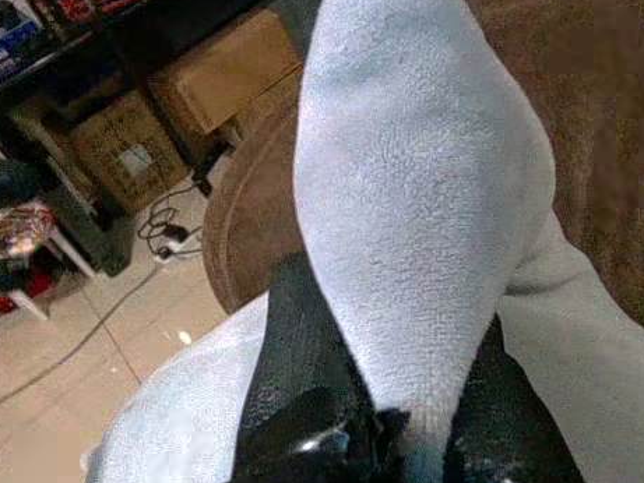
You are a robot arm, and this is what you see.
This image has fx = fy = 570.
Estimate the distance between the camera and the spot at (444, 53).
Seen from the camera, the spot at (444, 53) lies at a depth of 6.6 cm.

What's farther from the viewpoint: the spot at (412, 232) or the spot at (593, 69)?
Given the spot at (412, 232) and the spot at (593, 69), the farther one from the lens is the spot at (593, 69).

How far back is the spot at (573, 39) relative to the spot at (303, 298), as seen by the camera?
Measured from the camera, the spot at (573, 39) sits behind the spot at (303, 298) by 43.0 cm.

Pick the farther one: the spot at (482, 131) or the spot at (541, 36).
Between the spot at (482, 131) and the spot at (541, 36), the greater distance from the camera belongs to the spot at (541, 36).

